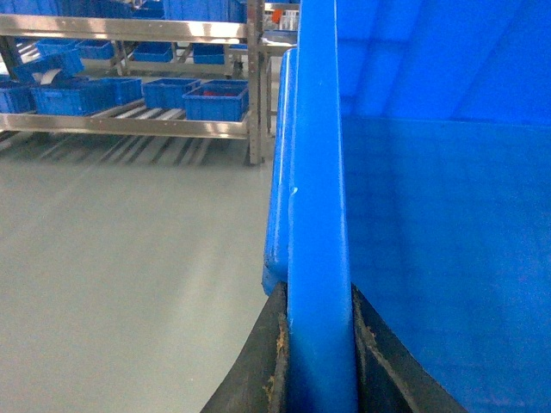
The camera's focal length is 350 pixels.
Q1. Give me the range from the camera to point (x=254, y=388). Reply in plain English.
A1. That's 0.063 m.

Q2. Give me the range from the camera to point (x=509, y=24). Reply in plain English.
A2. That's 0.236 m.

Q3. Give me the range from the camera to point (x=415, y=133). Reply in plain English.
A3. That's 0.296 m.

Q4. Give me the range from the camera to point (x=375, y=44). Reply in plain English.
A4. That's 0.249 m.

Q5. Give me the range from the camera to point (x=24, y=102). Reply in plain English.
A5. That's 2.073 m.

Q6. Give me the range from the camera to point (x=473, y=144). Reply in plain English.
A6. That's 0.297 m.

